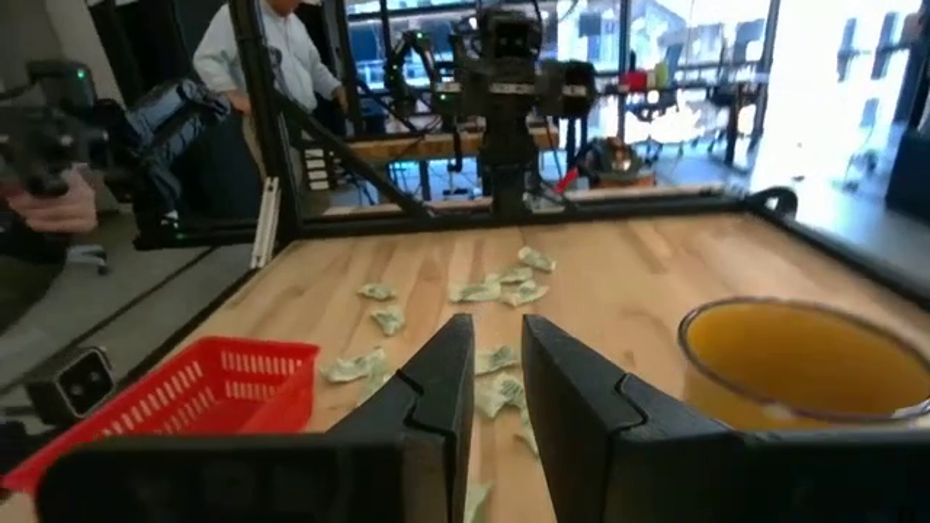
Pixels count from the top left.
What translation of the gripper, in its own frame, lands the fingertips on the mug located at (795, 368), in m?
Answer:
0.184 m to the right; 0.101 m down; 0.140 m forward
Tell me whether the red basket located at (234, 387) sits left of the fingers.
Answer:
yes
How much approach distance remains between the fingertips and the red basket located at (234, 387), in m?
Answer:
about 0.226 m
how about the red basket located at (234, 387), up or down from the tool axis in the gripper cam?
Answer:
down
